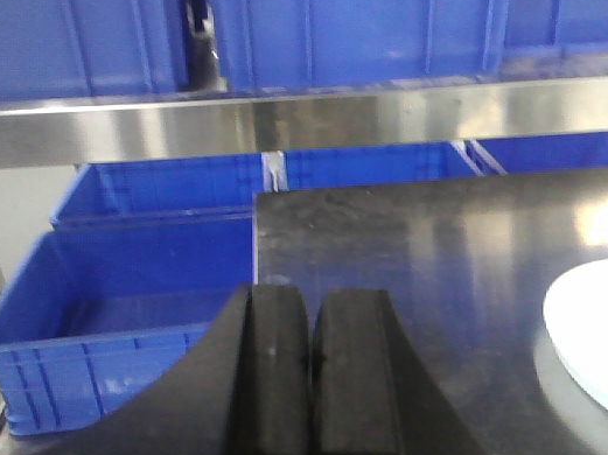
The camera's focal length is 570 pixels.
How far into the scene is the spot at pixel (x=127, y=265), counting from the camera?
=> 113.4 centimetres
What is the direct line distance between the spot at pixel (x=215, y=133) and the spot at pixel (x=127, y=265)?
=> 62.0 centimetres
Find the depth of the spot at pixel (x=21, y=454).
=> 87.6 centimetres
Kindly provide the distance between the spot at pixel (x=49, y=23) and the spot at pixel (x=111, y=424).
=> 59.8 centimetres
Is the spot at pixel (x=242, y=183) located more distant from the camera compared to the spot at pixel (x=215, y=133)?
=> yes
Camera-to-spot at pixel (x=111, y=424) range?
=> 7.0 centimetres
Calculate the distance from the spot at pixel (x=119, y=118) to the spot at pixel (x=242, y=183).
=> 83.6 centimetres
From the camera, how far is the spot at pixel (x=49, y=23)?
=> 57.1 centimetres
